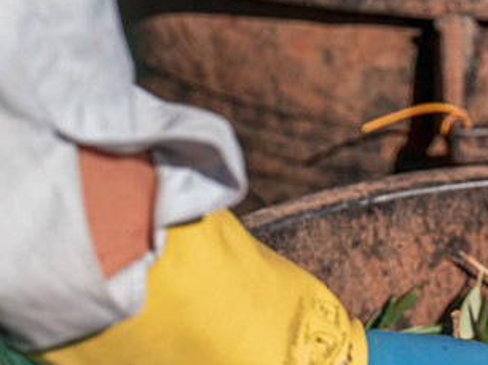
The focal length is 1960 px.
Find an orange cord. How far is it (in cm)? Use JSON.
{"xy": [418, 112], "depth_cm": 125.2}
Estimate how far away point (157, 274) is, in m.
0.810
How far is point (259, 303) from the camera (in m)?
0.846
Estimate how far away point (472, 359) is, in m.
0.928
